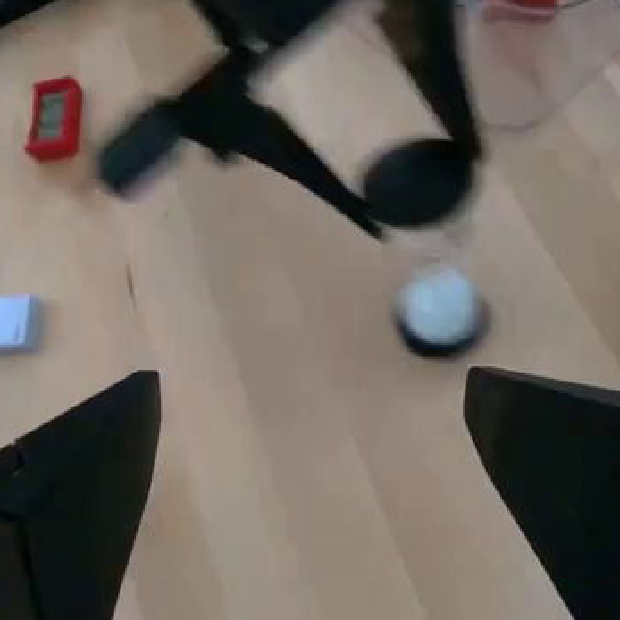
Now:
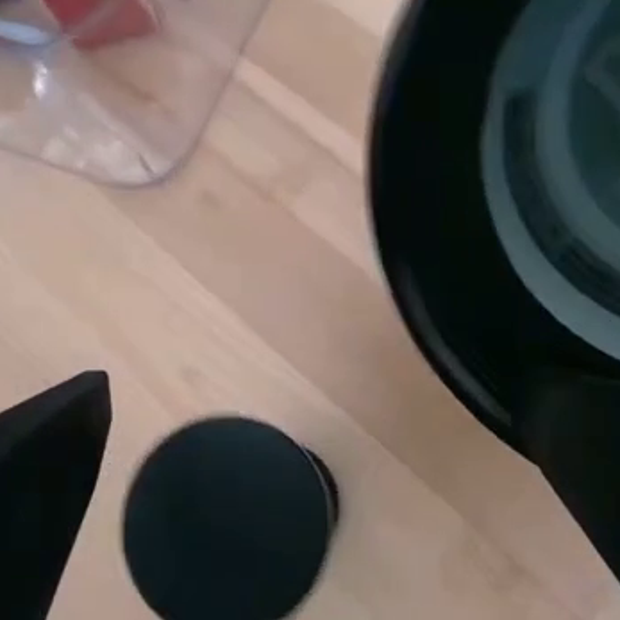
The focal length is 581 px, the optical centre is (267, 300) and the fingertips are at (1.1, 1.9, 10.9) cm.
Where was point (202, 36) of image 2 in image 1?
[585, 38]
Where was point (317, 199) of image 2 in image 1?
out of view
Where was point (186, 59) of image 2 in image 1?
[572, 51]
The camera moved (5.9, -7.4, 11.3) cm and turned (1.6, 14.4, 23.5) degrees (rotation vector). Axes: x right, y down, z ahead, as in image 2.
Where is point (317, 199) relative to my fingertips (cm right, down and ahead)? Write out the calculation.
In image 1: out of view, so can't triangulate
Depth by eye ≈ 25.0 cm
Right of the camera = (x - centre x) × depth / focal length = (317 - 267) × 25.0 / 581 = 2.2 cm
Down from the camera = (y - centre y) × depth / focal length = (199 - 300) × 25.0 / 581 = -4.3 cm
From the fingertips = (right, down, depth) - fingertips = (2.2, -4.3, 25.0) - (1.1, 1.9, 10.9) = (1.1, -6.2, 14.1) cm
Would closing now pinch that exact spot? no
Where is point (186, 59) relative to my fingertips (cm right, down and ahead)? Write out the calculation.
In image 1: (572, 51)
Lens distortion: small
With the camera's turn undone = (572, 51) rotated by (-1.6, -14.4, -23.5) degrees = (298, 22)
Shift in x = 298 - 186 = 112 px
Pixels from centre = 298 - 267 = 31 px
Depth = (focal length × move right - pixels from centre × move ahead) / shift = (581 × 5.9 - 31 × 11.3) / 112 = (3427.9 - 350.3) / 112 = 3077.6 / 112 = 27.5 cm
Right of the camera = (x - centre x) × depth / focal length = (186 - 267) × 27.5 / 581 = -3.8 cm
Down from the camera = (y - centre y) × depth / focal length = (59 - 300) × 27.5 / 581 = -11.4 cm
From the fingertips = (right, down, depth) - fingertips = (-3.8, -11.4, 27.5) - (1.1, 1.9, 10.9) = (-4.9, -13.3, 16.6) cm
Would closing now pinch that exact spot? no
